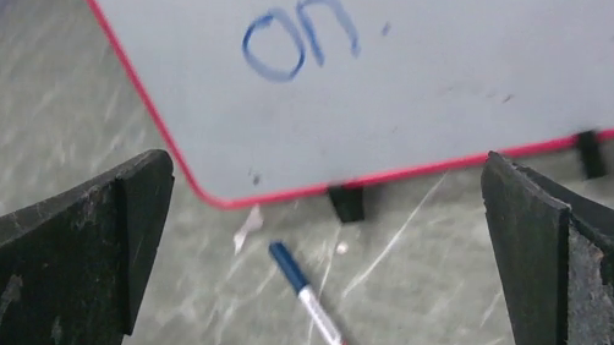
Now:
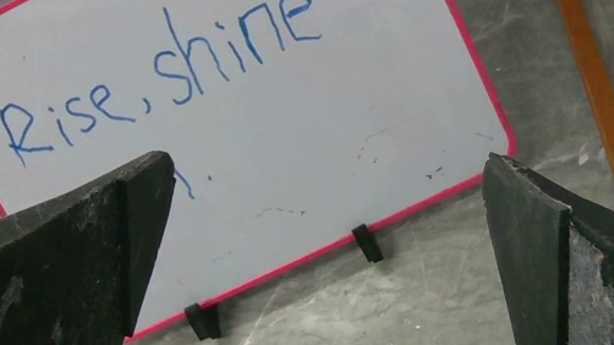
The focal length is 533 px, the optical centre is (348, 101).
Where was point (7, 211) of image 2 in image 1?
[115, 31]
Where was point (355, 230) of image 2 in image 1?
[578, 135]
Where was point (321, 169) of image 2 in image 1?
[552, 44]
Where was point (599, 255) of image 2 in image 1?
on the gripper
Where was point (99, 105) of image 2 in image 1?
out of view
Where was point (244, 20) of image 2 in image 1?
out of view
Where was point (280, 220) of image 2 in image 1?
[473, 103]
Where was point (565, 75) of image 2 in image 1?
out of view
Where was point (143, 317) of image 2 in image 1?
[274, 182]
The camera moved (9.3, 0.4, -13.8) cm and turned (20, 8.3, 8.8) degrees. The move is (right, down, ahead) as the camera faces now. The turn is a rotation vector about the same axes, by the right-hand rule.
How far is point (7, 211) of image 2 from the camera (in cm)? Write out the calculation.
Match in image 1: (115, 31)
Lens distortion: small
Corrected for the turn = (115, 31) rotated by (-20, -8.3, -8.8) degrees = (13, 269)
Parallax in y = 269 − 211 = 58 px
Pixels from centre = 269 − 101 = 168 px
Depth = (focal length × move down − pixels from centre × move ahead) / parallax = (533 × 0.4 − 168 × (-13.8)) / 58 = (213.2 − (-2318.4)) / 58 = 2531.6 / 58 = 43.6 cm
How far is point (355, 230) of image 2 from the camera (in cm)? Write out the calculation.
Match in image 1: (578, 135)
Lens distortion: small
Corrected for the turn = (578, 135) rotated by (-20, -8.3, -8.8) degrees = (521, 294)
Parallax in x = 521 − 355 = 166 px
Pixels from centre = 521 − 348 = 173 px
Depth = (focal length × move right − pixels from centre × move ahead) / parallax = (533 × 9.3 − 173 × (-13.8)) / 166 = (4956.9 − (-2387.4)) / 166 = 7344.3 / 166 = 44.2 cm
